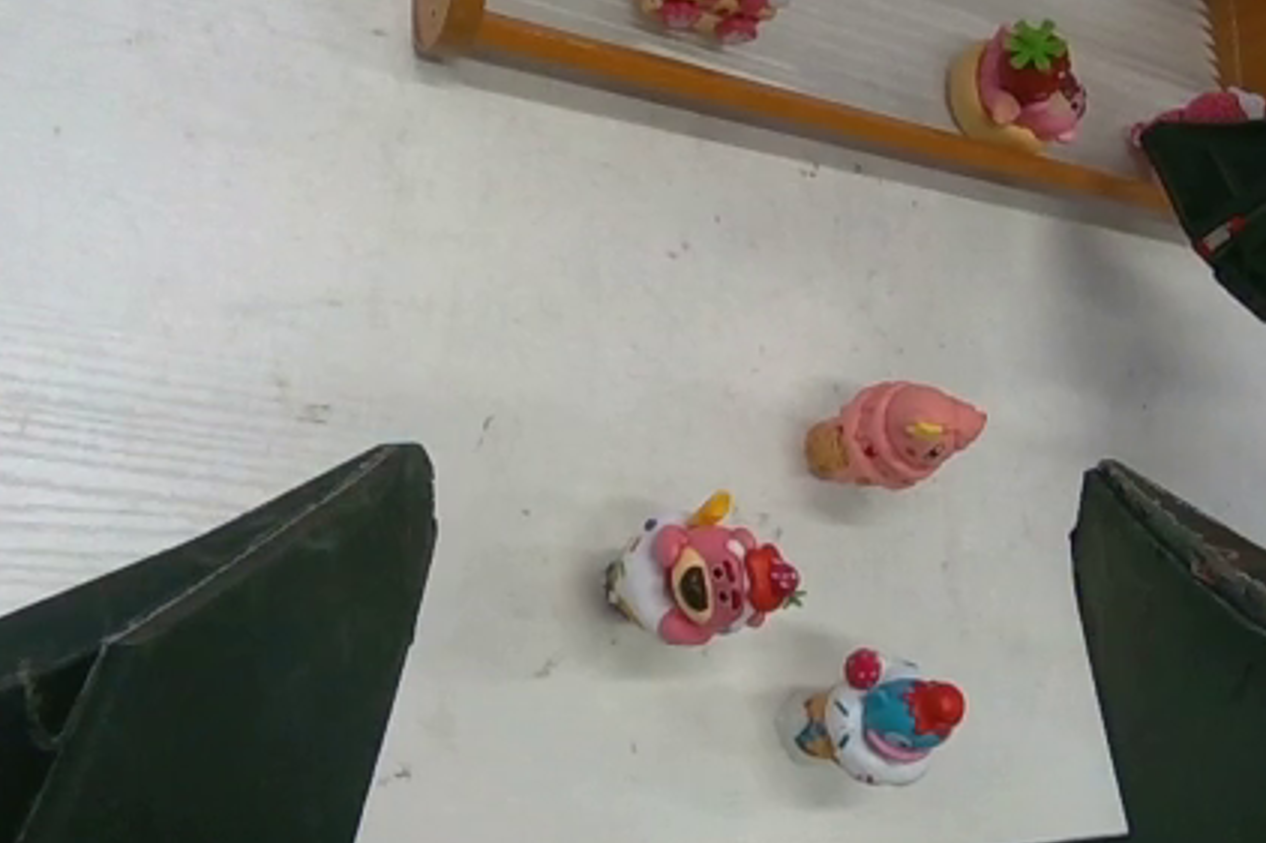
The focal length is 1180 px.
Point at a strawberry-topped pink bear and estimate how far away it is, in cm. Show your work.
Position in the image: (691, 580)
Edges: (680, 523), (721, 633)
Apparent size = √((721 - 680)² + (633 - 523)²) = 117 px
Physical size ≈ 3.3 cm
Depth = focal length × physical size / apparent size = 1180 × 3.3 / 117 = 33.3 cm
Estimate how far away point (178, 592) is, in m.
0.095
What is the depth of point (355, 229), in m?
0.364
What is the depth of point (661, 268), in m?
0.427
